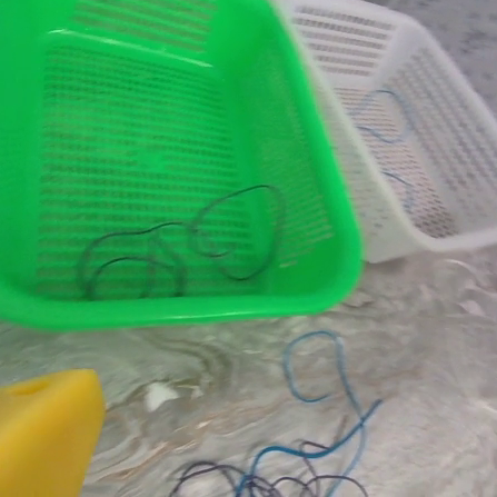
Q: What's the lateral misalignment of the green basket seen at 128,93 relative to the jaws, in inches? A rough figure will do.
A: Just about 7 in left.
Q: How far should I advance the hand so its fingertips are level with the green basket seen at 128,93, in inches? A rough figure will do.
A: About 15 in, forward only.
